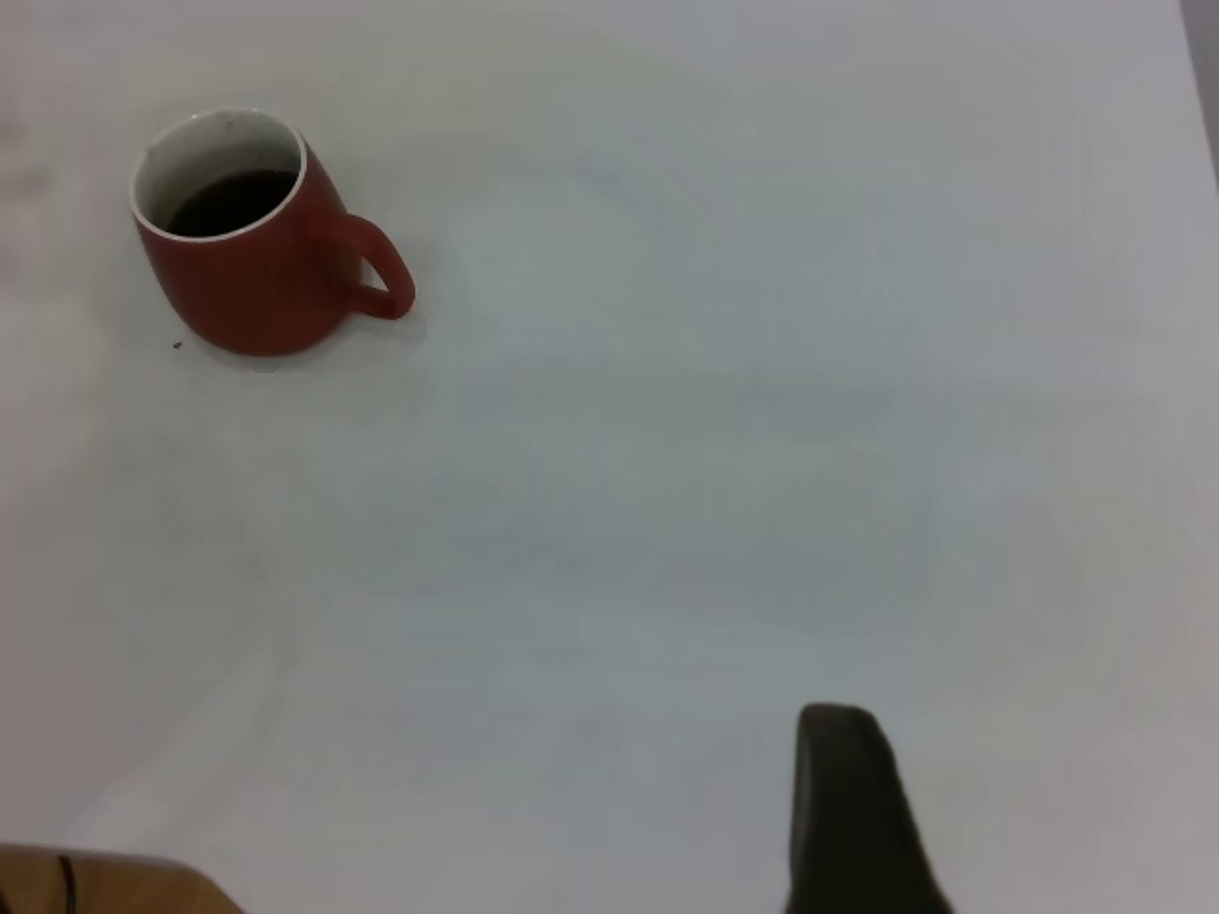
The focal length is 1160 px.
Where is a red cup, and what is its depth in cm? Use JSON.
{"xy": [259, 267], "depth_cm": 52.2}
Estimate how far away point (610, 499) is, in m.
0.532
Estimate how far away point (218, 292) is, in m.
0.533
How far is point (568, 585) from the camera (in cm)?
51.3
